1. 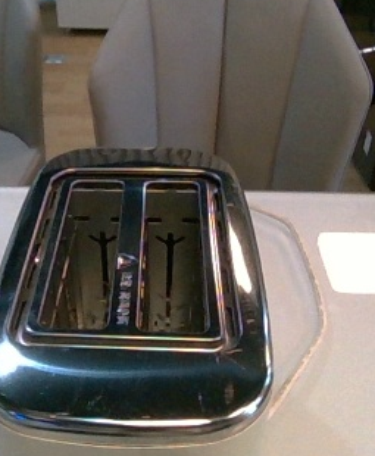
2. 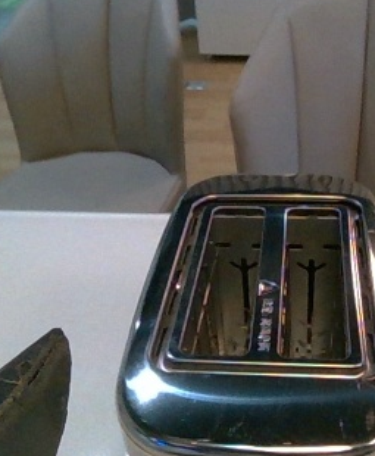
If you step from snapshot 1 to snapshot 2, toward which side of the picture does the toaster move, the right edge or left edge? right edge
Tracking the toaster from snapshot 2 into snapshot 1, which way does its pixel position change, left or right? left
